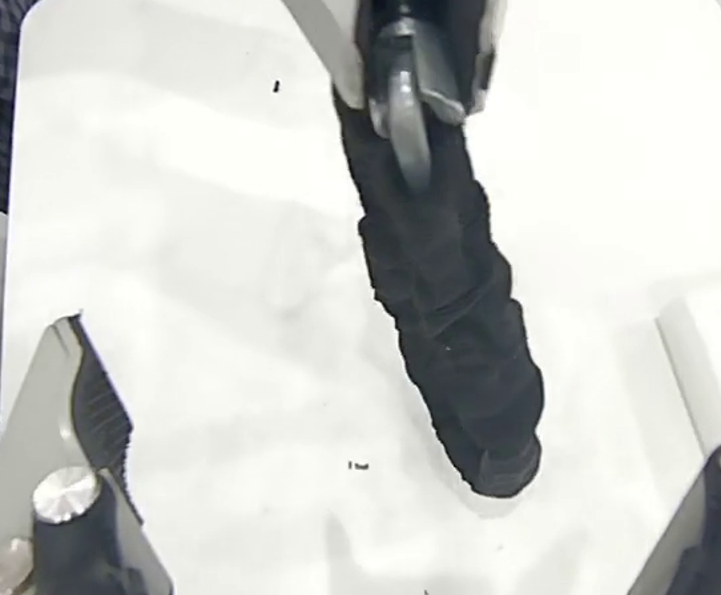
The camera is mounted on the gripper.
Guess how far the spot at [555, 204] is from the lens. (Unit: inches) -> Roughly 17.5 inches
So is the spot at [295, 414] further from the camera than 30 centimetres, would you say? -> Yes
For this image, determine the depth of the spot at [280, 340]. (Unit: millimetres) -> Roughly 417 millimetres
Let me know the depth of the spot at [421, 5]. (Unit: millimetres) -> Roughly 109 millimetres
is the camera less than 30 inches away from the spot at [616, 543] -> Yes
